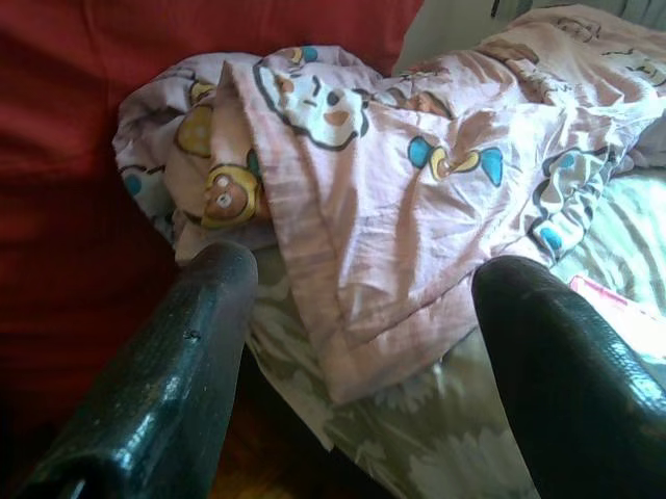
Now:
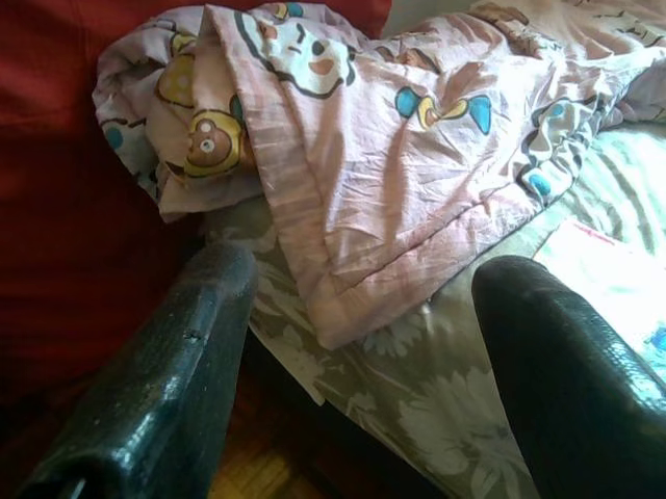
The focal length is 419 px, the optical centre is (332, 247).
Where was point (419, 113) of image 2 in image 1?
[432, 164]
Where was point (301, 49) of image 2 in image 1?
[316, 102]
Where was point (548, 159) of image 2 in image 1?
[560, 211]
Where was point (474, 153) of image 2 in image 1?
[485, 206]
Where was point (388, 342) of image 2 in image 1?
[399, 397]
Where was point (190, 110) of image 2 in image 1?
[208, 161]
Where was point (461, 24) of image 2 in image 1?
[472, 63]
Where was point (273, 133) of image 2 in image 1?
[288, 187]
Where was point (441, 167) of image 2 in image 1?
[453, 222]
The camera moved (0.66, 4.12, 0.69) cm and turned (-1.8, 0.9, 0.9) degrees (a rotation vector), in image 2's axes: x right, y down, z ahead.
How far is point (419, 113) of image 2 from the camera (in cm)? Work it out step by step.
In image 1: (432, 164)
Lens distortion: small
Without the rotation = (432, 164) rotated by (1.8, -0.9, -0.9) degrees = (424, 149)
Disparity in y = 149 − 113 = 36 px
Pixels from centre = 149 − 247 = -98 px
Depth = (focal length × move down − pixels from centre × move ahead) ÷ disparity = (419 × 4.12 − (-98) × 0.69) ÷ 36 = (1726.28 − (-67.62)) ÷ 36 = 1793.9 ÷ 36 = 49.8 cm
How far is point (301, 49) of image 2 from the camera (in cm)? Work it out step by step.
In image 1: (316, 102)
Lens distortion: small
Without the rotation = (316, 102) rotated by (1.8, -0.9, -0.9) degrees = (307, 87)
Disparity in y = 87 − 49 = 38 px
Pixels from centre = 87 − 247 = -160 px
Depth = (focal length × move down − pixels from centre × move ahead) ÷ disparity = (419 × 4.12 − (-160) × 0.69) ÷ 38 = (1726.28 − (-110.4)) ÷ 38 = 1836.68 ÷ 38 = 48.3 cm
